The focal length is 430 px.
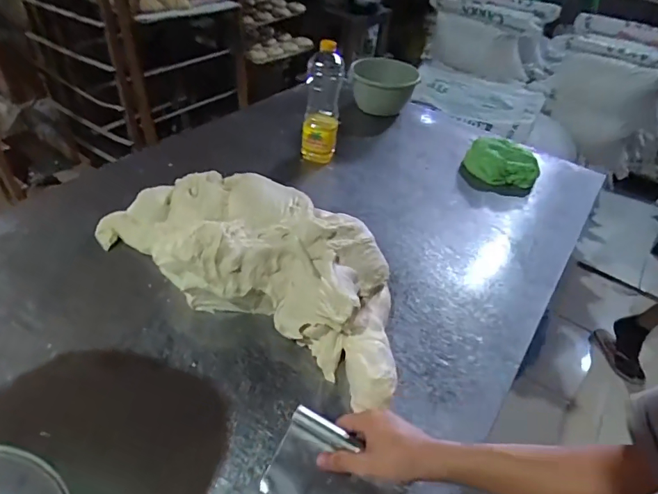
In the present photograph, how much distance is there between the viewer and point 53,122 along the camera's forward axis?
91.23 inches

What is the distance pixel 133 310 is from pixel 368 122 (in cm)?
82.7

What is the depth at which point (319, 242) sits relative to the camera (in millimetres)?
645

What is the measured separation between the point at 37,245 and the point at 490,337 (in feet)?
2.56

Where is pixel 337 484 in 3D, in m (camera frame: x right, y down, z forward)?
(0.010, 0.265, 0.475)

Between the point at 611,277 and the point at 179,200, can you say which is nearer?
the point at 179,200

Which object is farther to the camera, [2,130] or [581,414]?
[2,130]

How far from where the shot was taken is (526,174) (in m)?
1.02

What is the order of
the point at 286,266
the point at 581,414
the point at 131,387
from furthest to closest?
the point at 581,414, the point at 286,266, the point at 131,387

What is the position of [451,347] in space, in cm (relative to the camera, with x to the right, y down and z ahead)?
(19.2, 15.7, 66.5)

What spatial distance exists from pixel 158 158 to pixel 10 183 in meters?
0.97

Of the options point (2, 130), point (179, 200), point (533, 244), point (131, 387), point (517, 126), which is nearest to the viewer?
point (131, 387)

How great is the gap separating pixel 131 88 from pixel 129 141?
24.5 cm

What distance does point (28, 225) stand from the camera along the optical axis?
0.76 m

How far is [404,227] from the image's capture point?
2.866ft

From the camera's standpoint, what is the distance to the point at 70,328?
0.63 metres

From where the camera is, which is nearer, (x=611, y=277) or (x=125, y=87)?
(x=125, y=87)

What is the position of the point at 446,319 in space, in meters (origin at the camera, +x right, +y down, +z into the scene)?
(0.196, 0.119, 0.707)

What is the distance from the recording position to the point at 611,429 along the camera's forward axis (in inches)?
61.14

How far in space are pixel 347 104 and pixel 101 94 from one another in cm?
126.3

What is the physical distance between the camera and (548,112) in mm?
1509

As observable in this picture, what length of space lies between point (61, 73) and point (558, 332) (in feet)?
8.30

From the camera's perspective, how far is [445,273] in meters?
0.78
